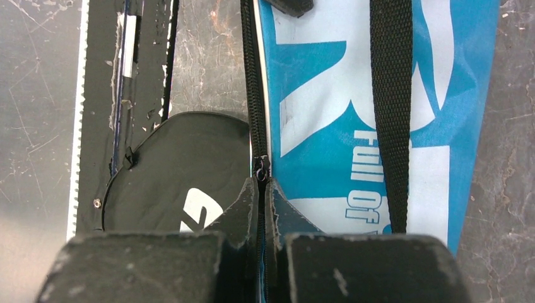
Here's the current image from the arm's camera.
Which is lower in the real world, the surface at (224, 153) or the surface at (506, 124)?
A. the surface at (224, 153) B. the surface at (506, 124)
B.
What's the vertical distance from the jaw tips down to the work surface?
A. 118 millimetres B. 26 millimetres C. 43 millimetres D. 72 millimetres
A.
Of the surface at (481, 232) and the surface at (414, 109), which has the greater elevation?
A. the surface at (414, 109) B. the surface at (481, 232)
A.
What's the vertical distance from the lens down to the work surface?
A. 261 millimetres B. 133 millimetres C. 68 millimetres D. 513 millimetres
A.
